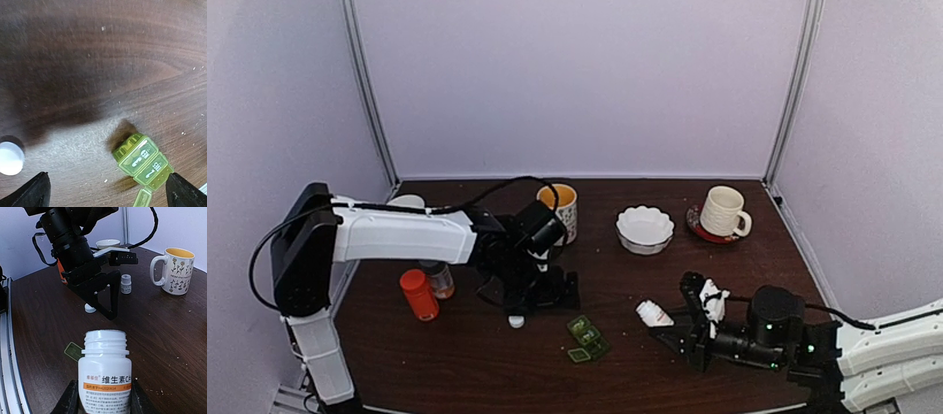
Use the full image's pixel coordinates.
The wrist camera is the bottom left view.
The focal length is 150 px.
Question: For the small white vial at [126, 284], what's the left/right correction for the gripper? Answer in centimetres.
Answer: 6.0 centimetres to the right.

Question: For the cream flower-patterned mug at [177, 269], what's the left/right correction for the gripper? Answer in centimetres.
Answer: 18.7 centimetres to the right.

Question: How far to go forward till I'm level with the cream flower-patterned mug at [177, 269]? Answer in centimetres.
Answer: 28.7 centimetres.

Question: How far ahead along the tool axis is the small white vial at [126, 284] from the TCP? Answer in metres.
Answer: 0.326 metres.

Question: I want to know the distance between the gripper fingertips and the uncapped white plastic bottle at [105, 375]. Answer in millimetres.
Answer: 28 millimetres.

